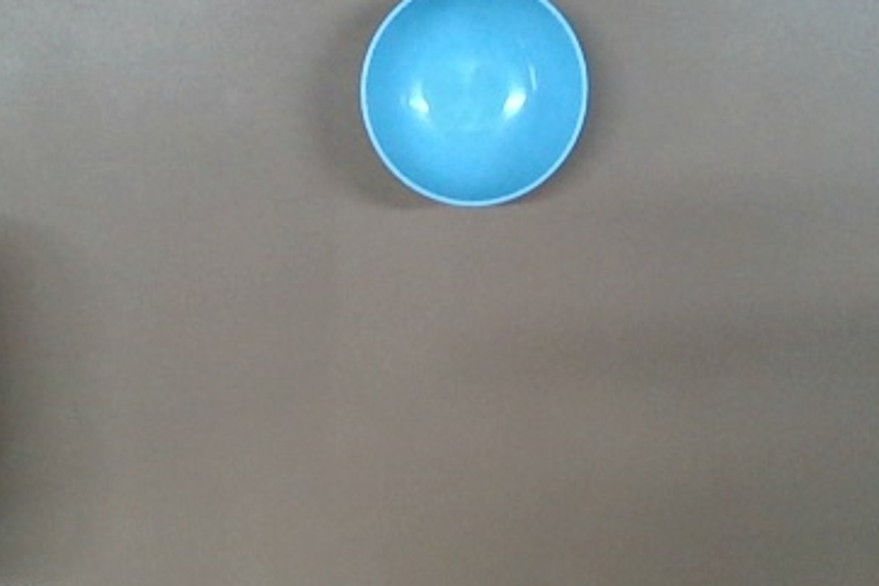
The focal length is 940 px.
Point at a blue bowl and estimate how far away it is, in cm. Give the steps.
Pixel: (473, 71)
Opposite edges: (362, 89), (587, 89)
Apparent size = 587 - 362 = 225 px
Physical size: about 13.5 cm
Distance = focal length * physical size / apparent size = 940 * 13.5 / 225 = 56.4 cm
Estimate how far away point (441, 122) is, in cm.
60.6
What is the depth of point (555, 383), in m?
0.653
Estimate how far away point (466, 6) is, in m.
0.569
